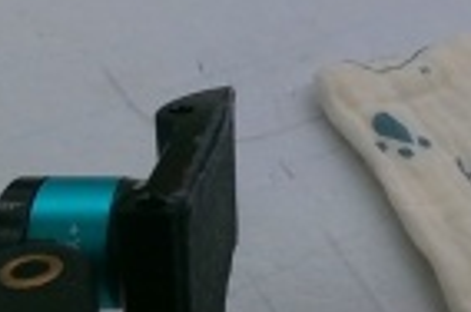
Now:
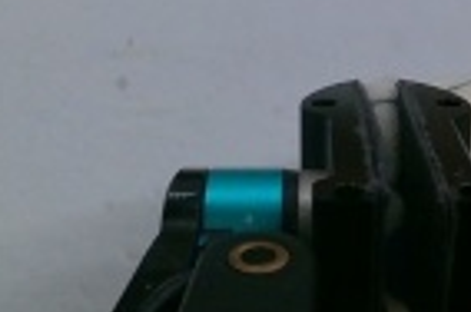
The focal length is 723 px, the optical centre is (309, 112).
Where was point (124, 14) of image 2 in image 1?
out of view
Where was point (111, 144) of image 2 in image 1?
out of view
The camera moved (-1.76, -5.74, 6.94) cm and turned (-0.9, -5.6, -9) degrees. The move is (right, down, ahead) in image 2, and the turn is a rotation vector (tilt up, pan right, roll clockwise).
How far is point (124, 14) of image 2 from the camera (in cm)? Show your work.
Same point in image 1: out of view, so can't triangulate
Depth ~ 16.3 cm
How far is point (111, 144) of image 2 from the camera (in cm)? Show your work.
Same point in image 1: out of view, so can't triangulate
Depth ~ 14.0 cm
